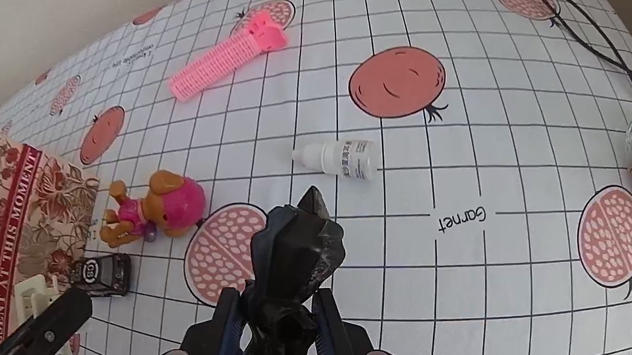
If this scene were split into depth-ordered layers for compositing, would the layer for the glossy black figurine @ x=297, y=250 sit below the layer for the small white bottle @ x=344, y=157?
no
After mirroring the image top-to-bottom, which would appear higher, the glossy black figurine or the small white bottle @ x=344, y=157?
the glossy black figurine
